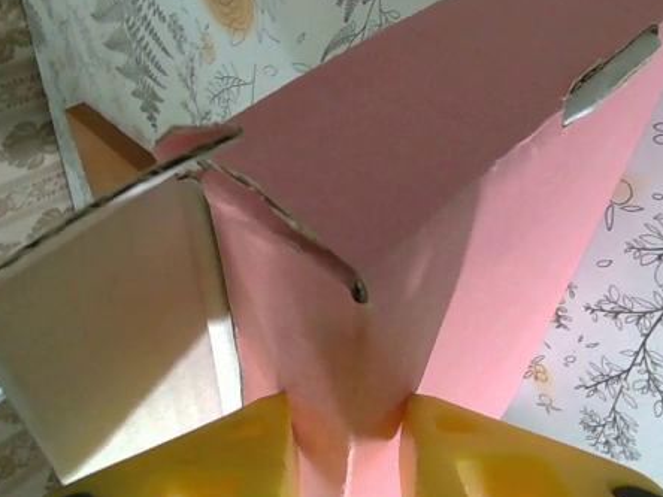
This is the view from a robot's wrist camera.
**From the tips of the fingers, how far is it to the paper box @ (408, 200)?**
approx. 44mm

